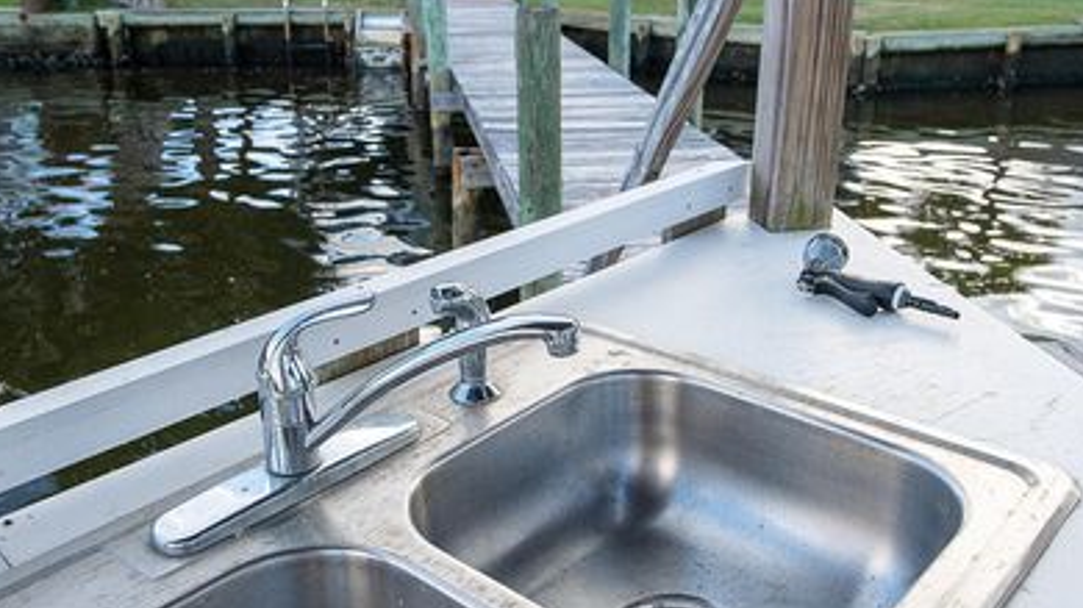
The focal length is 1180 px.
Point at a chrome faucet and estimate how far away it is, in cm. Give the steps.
Location: (337, 431)
Edge pixels: (154, 531), (565, 315)
Size in the image = sqrt((565 - 154)^2 + (531 - 315)^2) = 464 px
Actual size ≈ 25.3 cm
Depth = focal length * actual size / size in the image = 1180 * 25.3 / 464 = 64.3 cm
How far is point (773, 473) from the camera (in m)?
0.702
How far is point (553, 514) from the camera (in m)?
0.710
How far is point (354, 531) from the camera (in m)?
0.639
